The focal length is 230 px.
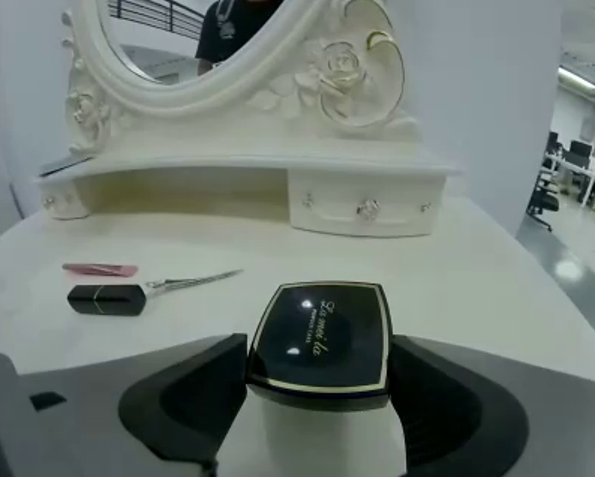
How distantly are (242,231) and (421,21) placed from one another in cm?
36.6

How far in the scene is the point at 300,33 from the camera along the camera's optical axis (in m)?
0.23

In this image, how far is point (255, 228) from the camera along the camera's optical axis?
28.0cm

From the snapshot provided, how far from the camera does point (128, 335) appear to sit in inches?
5.89

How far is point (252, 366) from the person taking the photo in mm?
103

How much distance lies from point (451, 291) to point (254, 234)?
21.6cm

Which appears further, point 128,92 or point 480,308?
point 128,92

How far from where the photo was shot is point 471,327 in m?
0.13

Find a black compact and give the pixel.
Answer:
(318, 336)

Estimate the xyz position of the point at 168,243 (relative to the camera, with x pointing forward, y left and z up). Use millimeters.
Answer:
(259, 155, -7)

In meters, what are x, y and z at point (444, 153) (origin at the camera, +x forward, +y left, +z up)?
(0.287, -0.221, 0.128)

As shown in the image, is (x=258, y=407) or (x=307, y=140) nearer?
(x=258, y=407)

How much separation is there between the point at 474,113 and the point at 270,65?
30.8 cm

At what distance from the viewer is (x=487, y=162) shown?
28.9 cm

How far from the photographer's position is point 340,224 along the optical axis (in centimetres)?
24.5

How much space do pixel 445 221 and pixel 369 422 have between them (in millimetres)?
267

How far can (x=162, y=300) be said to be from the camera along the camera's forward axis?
0.18 m
